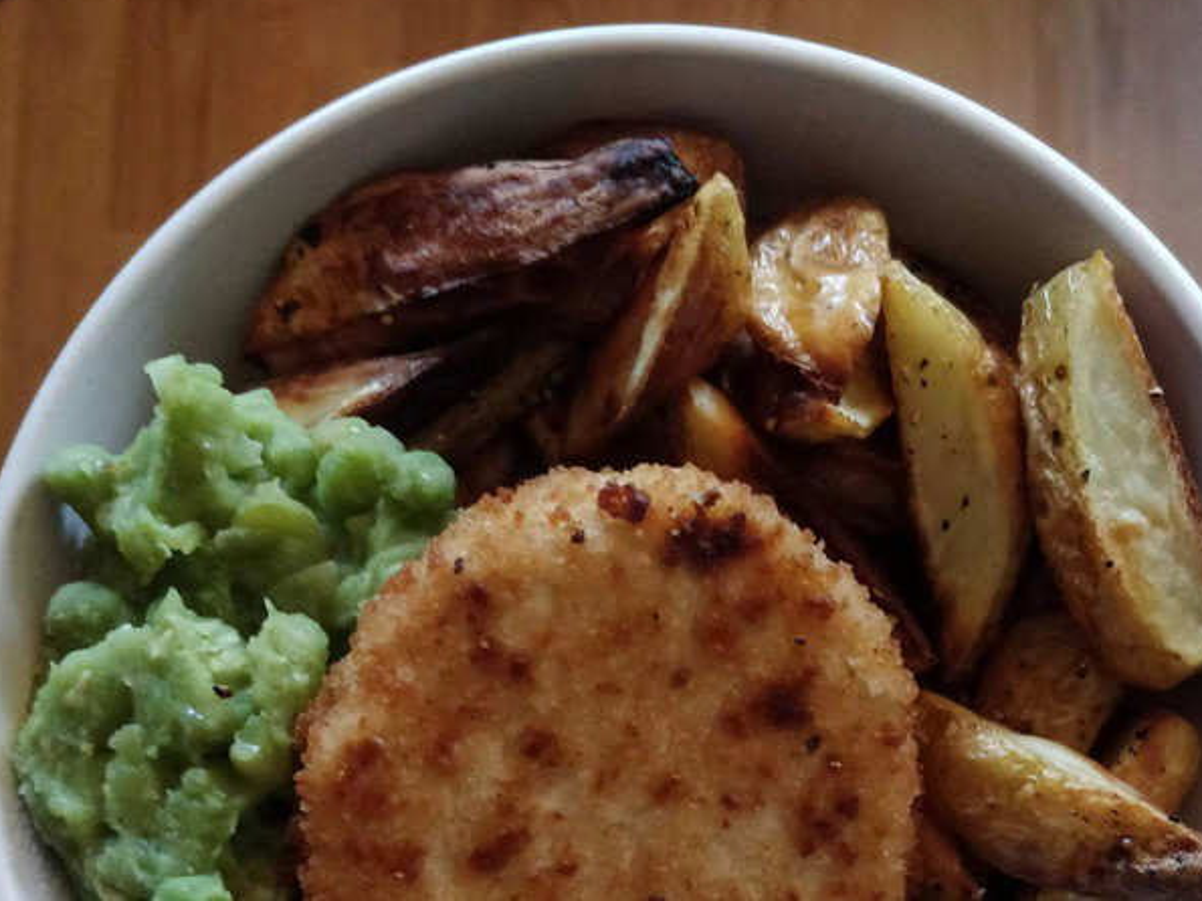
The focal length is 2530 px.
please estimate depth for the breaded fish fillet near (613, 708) about 37.0 cm
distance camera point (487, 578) about 36.7 cm
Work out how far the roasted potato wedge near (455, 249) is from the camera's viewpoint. about 39.5 cm
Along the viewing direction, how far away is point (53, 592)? about 39.6 cm
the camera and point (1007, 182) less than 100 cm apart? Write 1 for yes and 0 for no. 1
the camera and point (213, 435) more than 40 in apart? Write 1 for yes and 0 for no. 0
